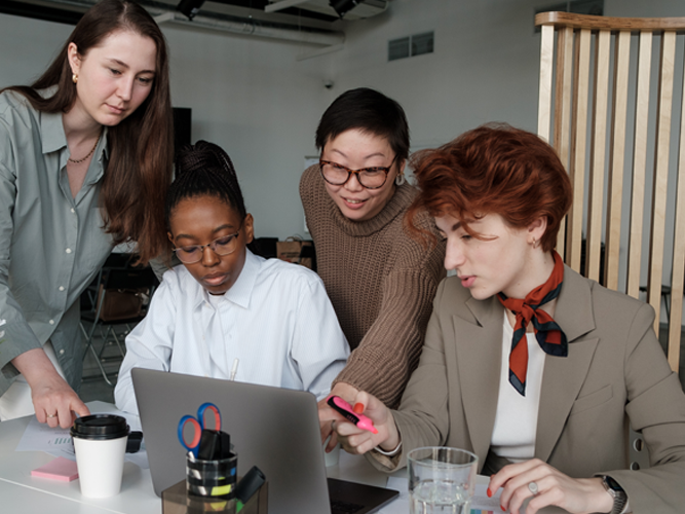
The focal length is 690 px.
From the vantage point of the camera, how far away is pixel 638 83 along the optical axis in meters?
2.18

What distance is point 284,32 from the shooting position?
34.5 feet

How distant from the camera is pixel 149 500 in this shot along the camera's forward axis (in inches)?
46.9

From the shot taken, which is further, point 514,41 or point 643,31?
point 514,41

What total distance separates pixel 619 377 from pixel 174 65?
943cm

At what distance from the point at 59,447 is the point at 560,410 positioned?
3.47 ft

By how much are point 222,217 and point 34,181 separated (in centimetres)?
56

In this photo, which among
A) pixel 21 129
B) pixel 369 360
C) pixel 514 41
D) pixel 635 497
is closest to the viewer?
pixel 635 497

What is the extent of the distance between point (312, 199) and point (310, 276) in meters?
0.32

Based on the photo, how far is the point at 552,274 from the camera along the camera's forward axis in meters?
1.49

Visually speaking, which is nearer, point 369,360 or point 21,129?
point 369,360

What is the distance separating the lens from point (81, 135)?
6.41ft

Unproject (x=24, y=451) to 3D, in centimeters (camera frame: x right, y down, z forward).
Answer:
(-67, 41, 143)

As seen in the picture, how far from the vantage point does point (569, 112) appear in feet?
7.07

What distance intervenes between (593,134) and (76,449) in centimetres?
183

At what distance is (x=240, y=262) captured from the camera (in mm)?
1825

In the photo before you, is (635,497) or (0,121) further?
(0,121)

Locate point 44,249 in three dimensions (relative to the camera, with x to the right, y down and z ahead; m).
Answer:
(-0.85, -0.02, 1.95)

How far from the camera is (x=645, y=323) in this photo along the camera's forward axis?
143cm

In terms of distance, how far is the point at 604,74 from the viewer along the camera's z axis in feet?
7.00

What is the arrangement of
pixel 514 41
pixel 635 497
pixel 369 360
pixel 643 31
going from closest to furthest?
1. pixel 635 497
2. pixel 369 360
3. pixel 643 31
4. pixel 514 41

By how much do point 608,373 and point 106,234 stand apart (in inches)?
56.4

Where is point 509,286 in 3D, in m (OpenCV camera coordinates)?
(0.36, 0.06, 1.52)
